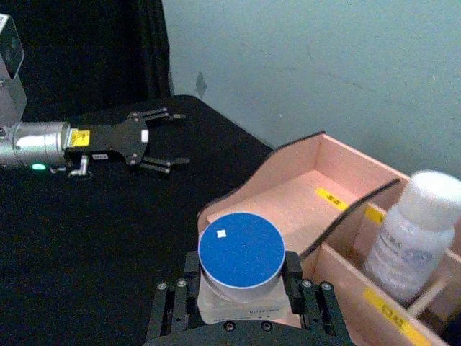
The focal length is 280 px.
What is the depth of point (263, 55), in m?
0.540
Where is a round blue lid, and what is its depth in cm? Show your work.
Location: (253, 259)
Edges: (198, 250), (284, 250)
Size in pixels = 284 - 198 = 86 px
True size ~ 4.5 cm
Depth = focal length * true size / size in pixels = 280 * 4.5 / 86 = 14.7 cm
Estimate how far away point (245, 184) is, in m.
0.327
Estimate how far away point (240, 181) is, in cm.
51.4
